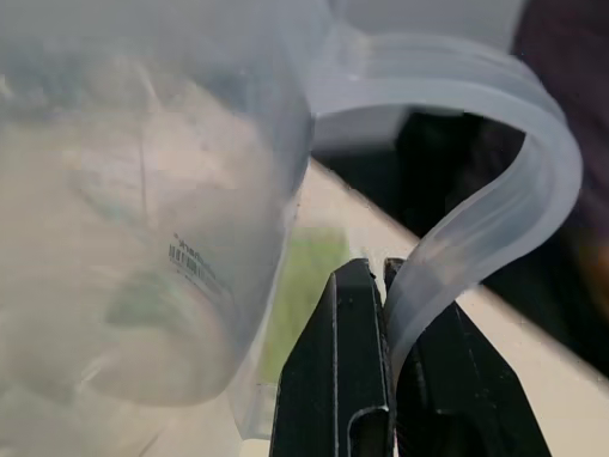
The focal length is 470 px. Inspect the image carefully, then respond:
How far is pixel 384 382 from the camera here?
61mm

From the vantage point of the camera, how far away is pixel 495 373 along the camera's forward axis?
6.5cm

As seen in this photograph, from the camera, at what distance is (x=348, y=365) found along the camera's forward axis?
63 mm

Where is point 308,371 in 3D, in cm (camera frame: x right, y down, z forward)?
(0.0, 2.0, 6.4)

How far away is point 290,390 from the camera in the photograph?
0.062m

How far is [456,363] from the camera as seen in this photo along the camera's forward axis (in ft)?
0.212

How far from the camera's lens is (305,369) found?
6.5cm

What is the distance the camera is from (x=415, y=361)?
2.57 inches

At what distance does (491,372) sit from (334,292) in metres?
0.026

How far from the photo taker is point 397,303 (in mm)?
73

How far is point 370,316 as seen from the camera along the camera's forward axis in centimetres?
7.0

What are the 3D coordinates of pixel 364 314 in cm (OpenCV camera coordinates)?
(0.9, 1.3, 7.0)

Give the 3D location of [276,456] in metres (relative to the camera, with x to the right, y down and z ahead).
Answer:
(-0.003, 0.028, 0.056)
